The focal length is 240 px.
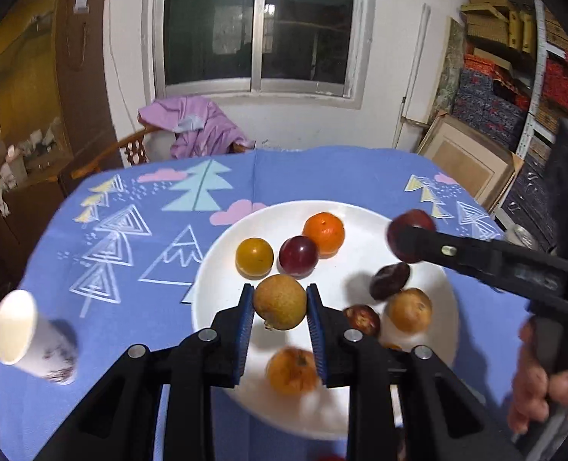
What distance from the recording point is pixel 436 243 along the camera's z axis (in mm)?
112

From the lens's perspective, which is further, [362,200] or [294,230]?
[362,200]

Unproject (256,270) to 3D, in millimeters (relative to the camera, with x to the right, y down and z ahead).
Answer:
(-26, 38, 220)

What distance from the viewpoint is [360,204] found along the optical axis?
355 millimetres

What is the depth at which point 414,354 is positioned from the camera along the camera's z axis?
0.204 ft

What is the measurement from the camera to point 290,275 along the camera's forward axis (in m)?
0.23

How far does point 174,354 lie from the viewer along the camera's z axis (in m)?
0.06

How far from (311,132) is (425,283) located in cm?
119.1

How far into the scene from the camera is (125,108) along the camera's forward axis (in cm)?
91.5

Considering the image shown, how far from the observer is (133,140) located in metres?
0.79

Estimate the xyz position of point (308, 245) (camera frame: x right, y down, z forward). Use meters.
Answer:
(0.024, 0.015, 0.226)

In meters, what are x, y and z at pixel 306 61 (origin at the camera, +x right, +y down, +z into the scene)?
(0.132, -0.951, 1.067)

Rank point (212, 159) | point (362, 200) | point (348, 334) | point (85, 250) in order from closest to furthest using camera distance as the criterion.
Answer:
point (348, 334) → point (85, 250) → point (362, 200) → point (212, 159)

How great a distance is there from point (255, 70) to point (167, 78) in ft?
1.67

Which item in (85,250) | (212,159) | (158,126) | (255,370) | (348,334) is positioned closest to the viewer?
(348,334)

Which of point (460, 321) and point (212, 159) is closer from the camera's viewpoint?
point (460, 321)

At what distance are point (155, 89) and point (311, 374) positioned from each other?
1.44m

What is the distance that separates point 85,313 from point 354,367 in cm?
27.6

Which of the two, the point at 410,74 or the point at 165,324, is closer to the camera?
the point at 165,324

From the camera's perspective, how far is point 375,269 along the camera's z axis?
0.25 m

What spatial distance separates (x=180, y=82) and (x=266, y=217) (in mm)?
1260

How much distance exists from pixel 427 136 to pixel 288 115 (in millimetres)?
888

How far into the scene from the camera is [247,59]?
1019mm
